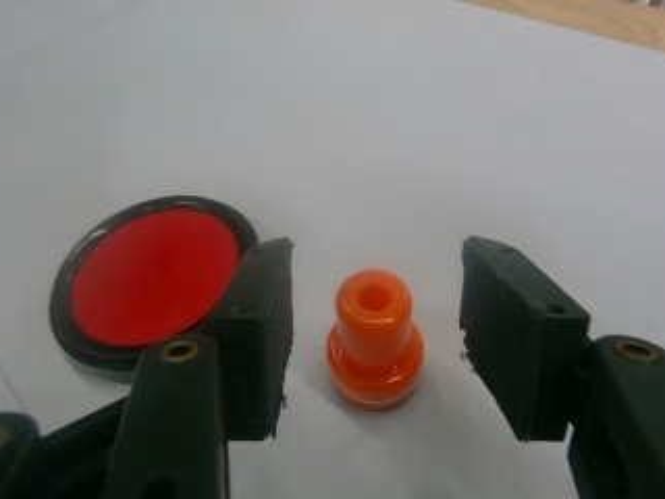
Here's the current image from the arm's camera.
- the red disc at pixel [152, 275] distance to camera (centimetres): 15
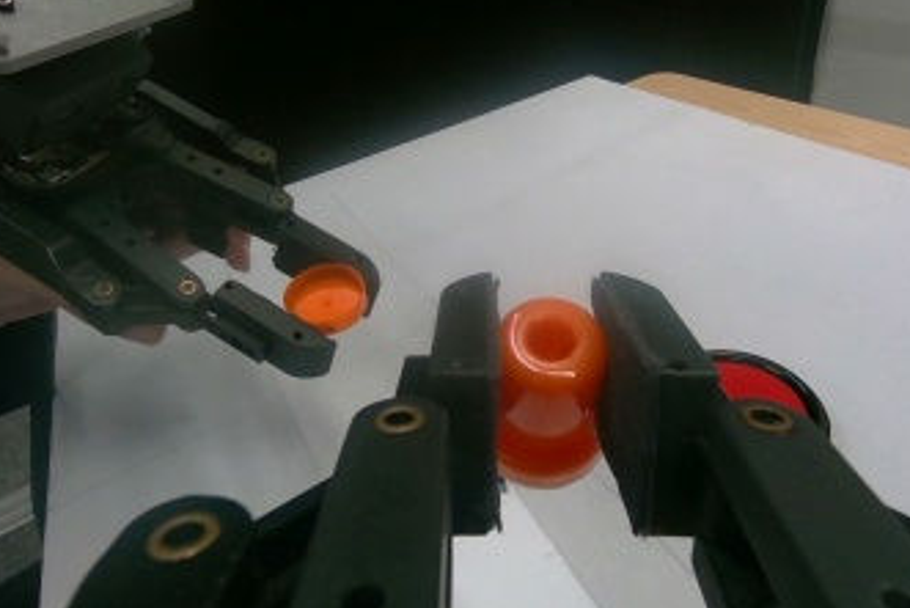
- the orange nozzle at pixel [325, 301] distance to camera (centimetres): 20
